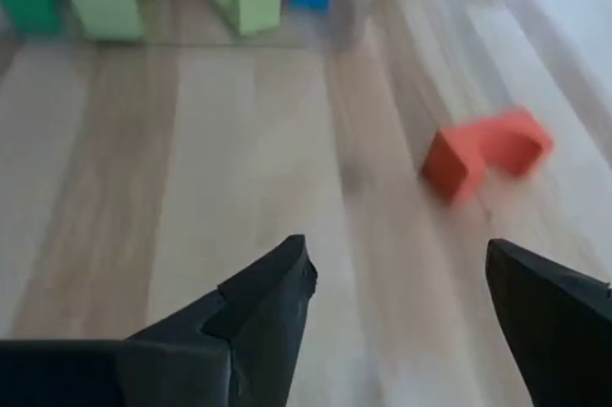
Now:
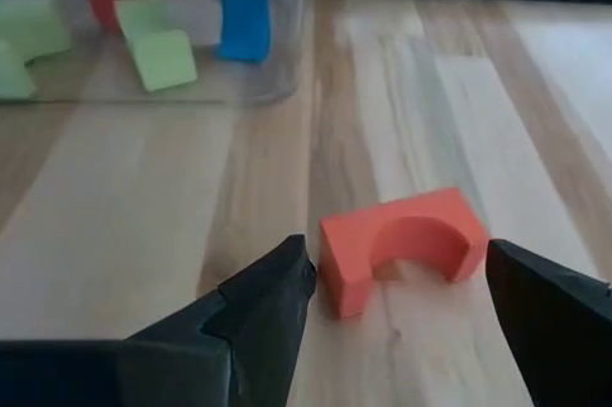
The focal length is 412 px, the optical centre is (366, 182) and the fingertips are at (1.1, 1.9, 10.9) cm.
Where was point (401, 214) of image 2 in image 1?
[493, 127]
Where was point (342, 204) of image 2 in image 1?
[427, 125]
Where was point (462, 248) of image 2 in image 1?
[534, 150]
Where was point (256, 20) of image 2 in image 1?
out of view
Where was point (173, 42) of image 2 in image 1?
out of view
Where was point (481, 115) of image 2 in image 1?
[511, 56]
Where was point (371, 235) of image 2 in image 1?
[476, 141]
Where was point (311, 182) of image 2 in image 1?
[399, 108]
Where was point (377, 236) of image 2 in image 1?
[479, 143]
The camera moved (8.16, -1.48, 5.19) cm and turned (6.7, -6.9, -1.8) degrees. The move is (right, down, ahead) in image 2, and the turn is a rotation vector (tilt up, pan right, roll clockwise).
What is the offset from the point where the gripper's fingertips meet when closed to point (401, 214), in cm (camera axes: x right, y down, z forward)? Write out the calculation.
Match in image 1: (493, 127)
Lens distortion: small
Corrected for the turn = (493, 127) rotated by (-6.7, 6.9, 1.8) degrees = (549, 179)
Parallax in x = 549 - 401 = 148 px
Pixels from centre = 549 - 366 = 183 px
Depth = (focal length * move right - pixels from centre * move ahead) / parallax = (412 * 8.16 - 183 * 5.19) / 148 = (3361.92 - 949.77) / 148 = 2412.15 / 148 = 16.3 cm
Right of the camera = (x - centre x) * depth / focal length = (401 - 366) * 16.3 / 412 = 1.4 cm
Down from the camera = (y - centre y) * depth / focal length = (214 - 182) * 16.3 / 412 = 1.3 cm
Offset = (right, down, depth) - fingertips = (1.4, 1.3, 16.3) - (1.1, 1.9, 10.9) = (0.3, -0.6, 5.4) cm
Between the fingers? no
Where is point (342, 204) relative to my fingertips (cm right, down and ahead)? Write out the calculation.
Match in image 1: (427, 125)
Lens distortion: small
Corrected for the turn = (427, 125) rotated by (-6.7, 6.9, 1.8) degrees = (479, 176)
Parallax in x = 479 - 342 = 137 px
Pixels from centre = 479 - 366 = 113 px
Depth = (focal length * move right - pixels from centre * move ahead) / parallax = (412 * 8.16 - 113 * 5.19) / 137 = (3361.92 - 586.47) / 137 = 2775.45 / 137 = 20.3 cm
Right of the camera = (x - centre x) * depth / focal length = (342 - 366) * 20.3 / 412 = -1.2 cm
Down from the camera = (y - centre y) * depth / focal length = (204 - 182) * 20.3 / 412 = 1.1 cm
Offset = (right, down, depth) - fingertips = (-1.2, 1.1, 20.3) - (1.1, 1.9, 10.9) = (-2.3, -0.8, 9.4) cm
Between the fingers? no
